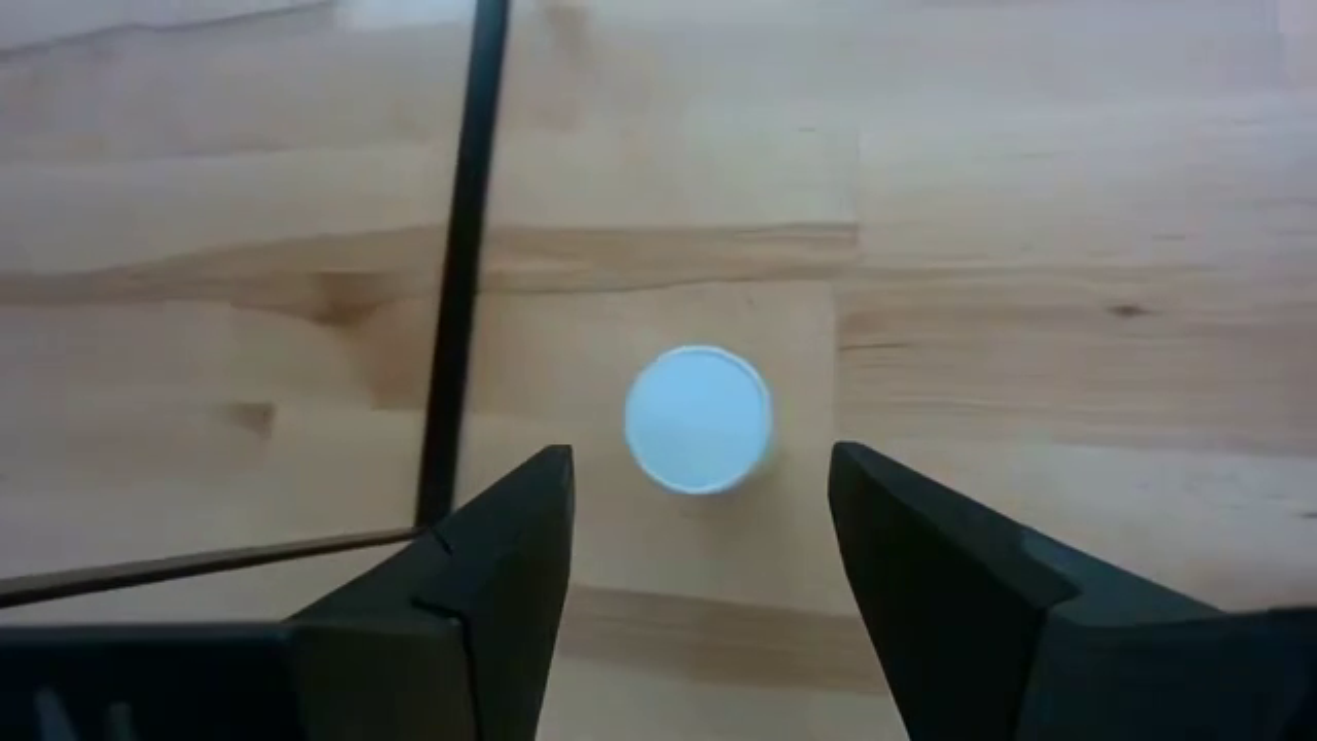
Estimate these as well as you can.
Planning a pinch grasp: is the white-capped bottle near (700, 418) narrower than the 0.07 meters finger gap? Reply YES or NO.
YES
